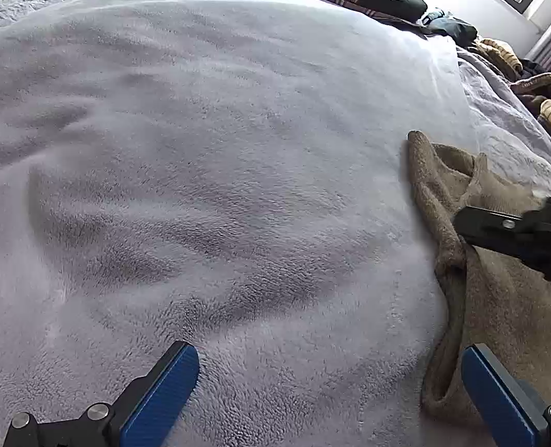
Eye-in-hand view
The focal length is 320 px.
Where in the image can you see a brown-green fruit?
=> I can't tell, because I don't see any brown-green fruit.
The surface at 281,170 or the surface at 452,95: which one is farther away from the camera?
=> the surface at 452,95
At which pixel can you see the lilac fleece blanket, and how far away, in millimetres?
=> 182,189, 155 mm
